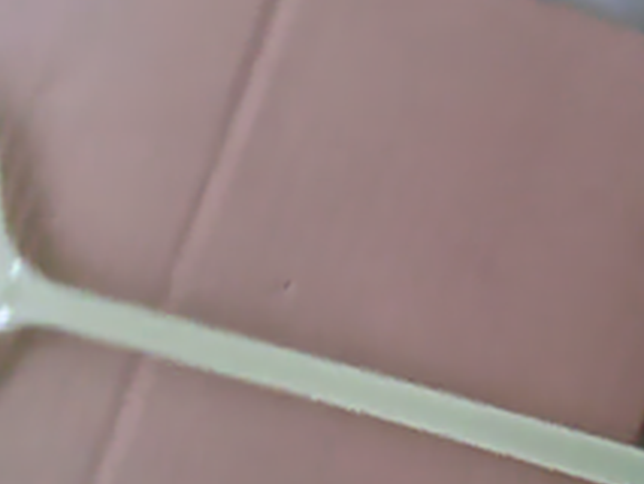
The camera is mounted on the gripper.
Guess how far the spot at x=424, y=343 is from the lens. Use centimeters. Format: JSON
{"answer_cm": 37.7}
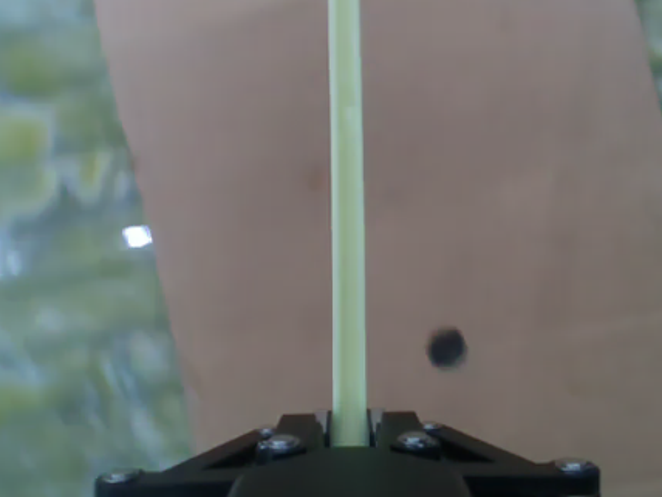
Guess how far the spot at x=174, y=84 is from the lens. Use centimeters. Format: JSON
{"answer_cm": 36.8}
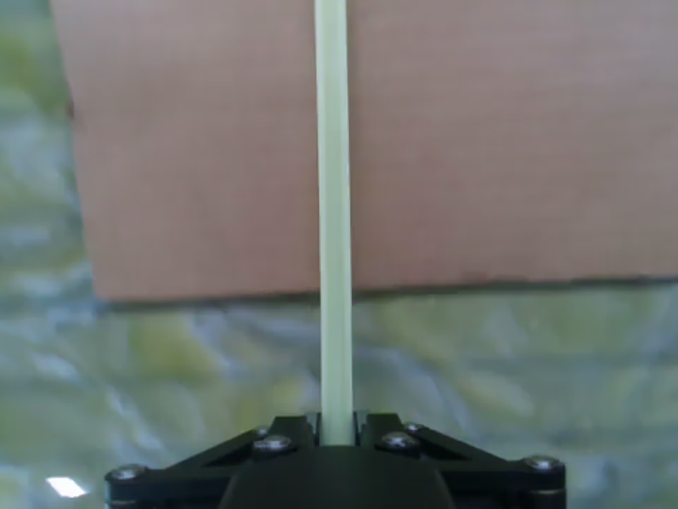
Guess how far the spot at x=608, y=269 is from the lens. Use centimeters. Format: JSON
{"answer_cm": 24.6}
